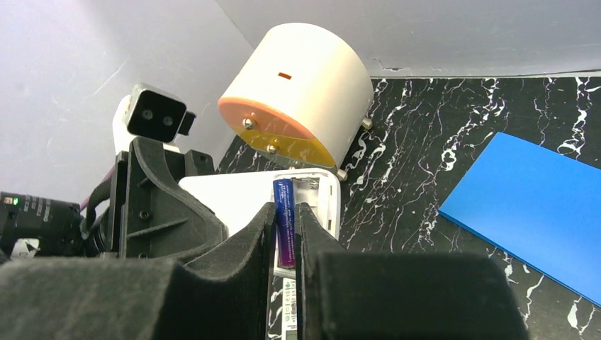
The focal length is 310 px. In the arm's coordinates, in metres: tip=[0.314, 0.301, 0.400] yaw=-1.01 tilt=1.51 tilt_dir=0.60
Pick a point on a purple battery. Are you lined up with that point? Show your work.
Purple battery: pixel (283, 216)
Where the gripper would land if lowered vertically: (284, 209)
Gap right in the picture ≈ 0.001 m
Gap up in the picture ≈ -0.006 m
Picture right, in the arm's axes = (cos(yaw), sin(yaw)) = (cos(-1.01), sin(-1.01)) = (0.532, -0.847)
Picture up, in the arm's axes = (-sin(yaw), cos(yaw)) = (0.847, 0.532)
Move = gap right × picture right + gap up × picture up = 0.001 × (0.532, -0.847) + (-0.006) × (0.847, 0.532) = (-0.005, -0.004) m
Goal = tip + move = (0.314, 0.301) + (-0.005, -0.004) = (0.309, 0.297) m
Length of the move = √((-0.005)² + (-0.004)²) = 0.006 m
Lined up (within 0.02 m)? 0.006 < 0.02, so yes
